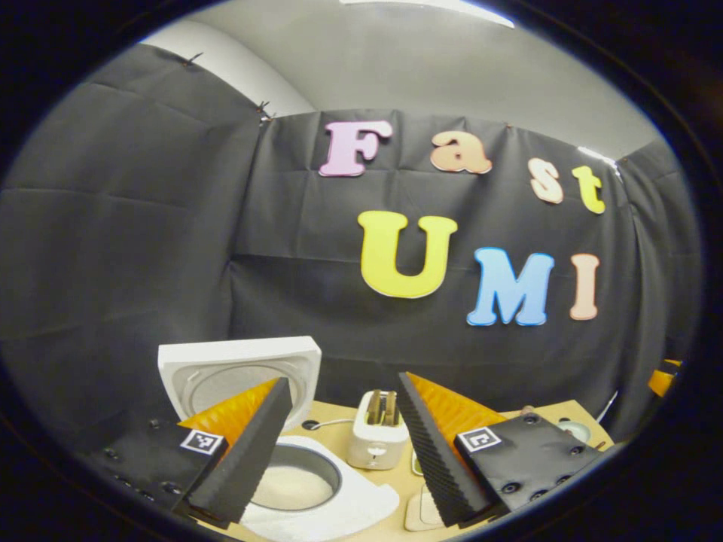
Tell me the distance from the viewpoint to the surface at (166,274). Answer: Maybe 60.2 centimeters.
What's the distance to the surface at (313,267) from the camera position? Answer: Around 86.3 centimeters.
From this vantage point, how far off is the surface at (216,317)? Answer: Depth: 81.0 centimeters.
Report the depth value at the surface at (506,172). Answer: 78.7 centimeters from the camera.
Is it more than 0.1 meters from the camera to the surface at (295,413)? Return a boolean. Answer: true
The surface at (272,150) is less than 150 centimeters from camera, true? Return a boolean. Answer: true
